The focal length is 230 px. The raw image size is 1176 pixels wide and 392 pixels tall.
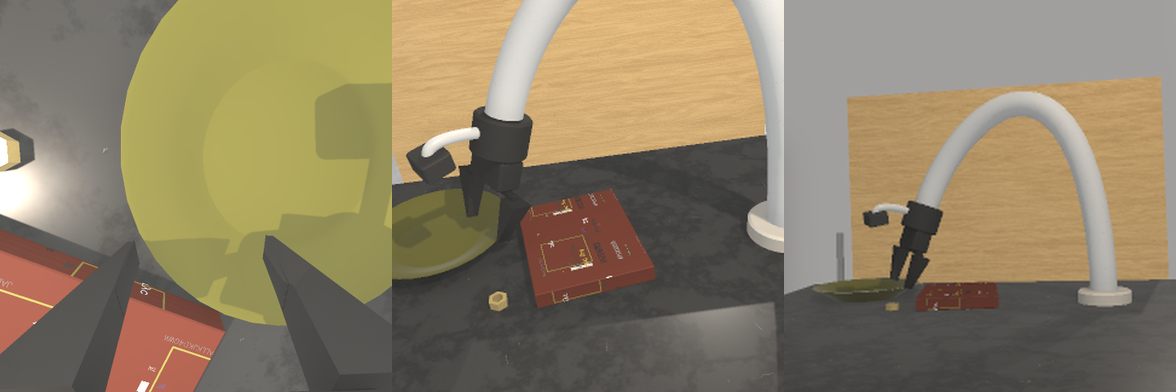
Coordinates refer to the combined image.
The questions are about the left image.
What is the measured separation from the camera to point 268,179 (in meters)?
0.14

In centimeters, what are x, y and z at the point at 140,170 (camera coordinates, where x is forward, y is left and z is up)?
(11.6, 2.8, 1.3)

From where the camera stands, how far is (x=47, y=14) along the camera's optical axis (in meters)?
0.12

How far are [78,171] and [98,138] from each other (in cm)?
2.2

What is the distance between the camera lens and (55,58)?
0.12 meters

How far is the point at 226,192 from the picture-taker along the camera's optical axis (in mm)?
140

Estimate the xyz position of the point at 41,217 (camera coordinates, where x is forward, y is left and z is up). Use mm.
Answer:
(133, 90, -13)

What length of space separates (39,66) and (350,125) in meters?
0.18

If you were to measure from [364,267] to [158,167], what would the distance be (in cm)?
14.7

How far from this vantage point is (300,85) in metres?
0.14

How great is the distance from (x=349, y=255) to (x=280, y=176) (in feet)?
0.24

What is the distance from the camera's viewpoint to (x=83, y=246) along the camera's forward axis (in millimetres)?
139

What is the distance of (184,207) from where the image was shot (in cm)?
13.1

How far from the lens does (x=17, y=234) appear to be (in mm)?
133
